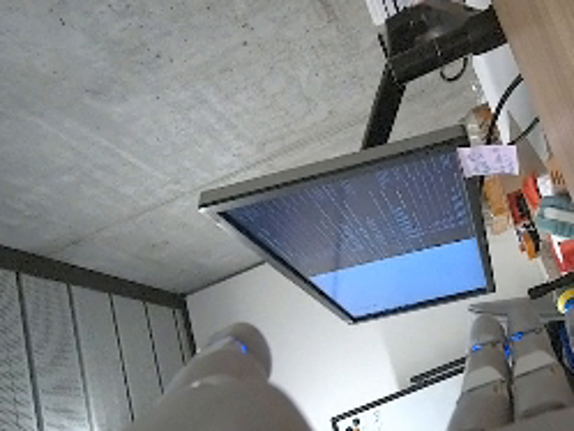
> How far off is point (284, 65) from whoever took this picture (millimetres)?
1526
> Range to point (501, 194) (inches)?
62.1
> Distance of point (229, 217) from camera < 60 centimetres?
No.
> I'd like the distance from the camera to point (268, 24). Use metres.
1.398
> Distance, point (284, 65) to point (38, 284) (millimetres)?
1202
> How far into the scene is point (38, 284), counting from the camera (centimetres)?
212.3
